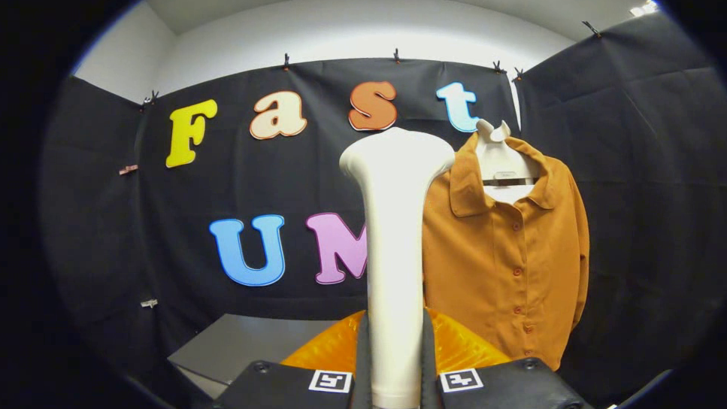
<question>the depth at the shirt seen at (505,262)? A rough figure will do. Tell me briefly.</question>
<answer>Estimated at 375 millimeters.</answer>
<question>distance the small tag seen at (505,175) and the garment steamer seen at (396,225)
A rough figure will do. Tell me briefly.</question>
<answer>Somewhere around 374 millimeters.</answer>
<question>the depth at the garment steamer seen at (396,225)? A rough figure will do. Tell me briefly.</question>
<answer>Approximately 136 millimeters.</answer>
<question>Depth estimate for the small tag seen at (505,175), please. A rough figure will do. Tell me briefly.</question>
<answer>I'd say 406 millimeters.</answer>
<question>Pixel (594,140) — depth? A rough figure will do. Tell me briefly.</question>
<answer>Roughly 597 millimeters.</answer>
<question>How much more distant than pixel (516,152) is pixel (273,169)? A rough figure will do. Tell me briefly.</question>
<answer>Something like 490 millimeters.</answer>
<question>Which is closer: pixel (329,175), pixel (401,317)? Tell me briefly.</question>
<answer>It looks like pixel (401,317) is nearer.</answer>
